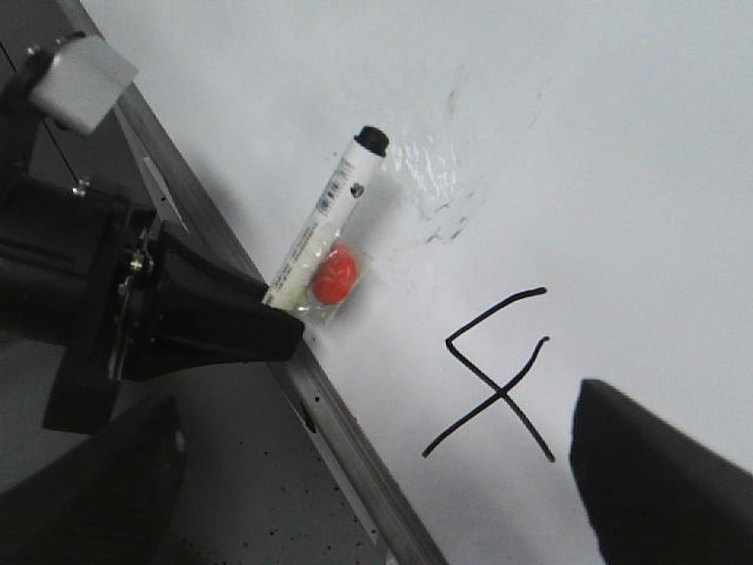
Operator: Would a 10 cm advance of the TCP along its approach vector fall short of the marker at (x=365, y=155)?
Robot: yes
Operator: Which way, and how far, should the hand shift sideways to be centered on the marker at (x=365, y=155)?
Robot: 0.5 cm left
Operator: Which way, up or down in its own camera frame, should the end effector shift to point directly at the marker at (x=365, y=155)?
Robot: up
